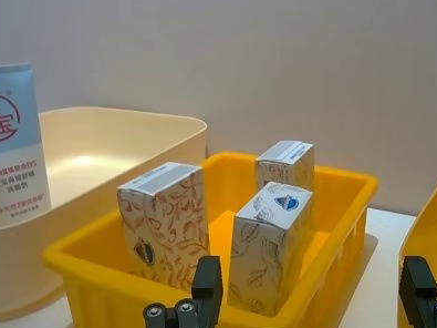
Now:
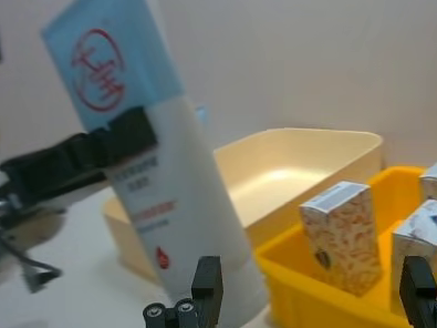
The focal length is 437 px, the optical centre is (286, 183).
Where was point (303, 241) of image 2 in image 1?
[118, 232]
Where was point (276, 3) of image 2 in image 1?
out of view
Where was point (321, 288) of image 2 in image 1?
[146, 287]
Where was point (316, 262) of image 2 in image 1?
[137, 256]
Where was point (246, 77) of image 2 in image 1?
[42, 41]
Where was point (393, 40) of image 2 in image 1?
[224, 18]
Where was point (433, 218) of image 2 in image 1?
[277, 201]
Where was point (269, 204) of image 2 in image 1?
[69, 194]
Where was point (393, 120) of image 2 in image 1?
[220, 105]
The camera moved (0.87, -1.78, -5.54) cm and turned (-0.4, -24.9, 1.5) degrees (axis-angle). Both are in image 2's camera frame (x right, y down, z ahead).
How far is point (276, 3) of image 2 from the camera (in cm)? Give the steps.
Same point in image 1: out of view, so can't triangulate
Depth ≈ 66.6 cm
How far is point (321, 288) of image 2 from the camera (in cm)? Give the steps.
Same point in image 1: (146, 287)
Lens distortion: small
Without the rotation = (146, 287) rotated by (0.4, 24.9, -1.5) degrees = (343, 281)
Disparity in x = 343 − 321 = 22 px
Pixels from centre = 343 − 286 = 57 px
Depth = (focal length × move right − pixels from centre × move ahead) ÷ disparity = (437 × 0.87 − 57 × (-5.54)) ÷ 22 = (380.19 − (-315.78)) ÷ 22 = 695.97 ÷ 22 = 31.6 cm
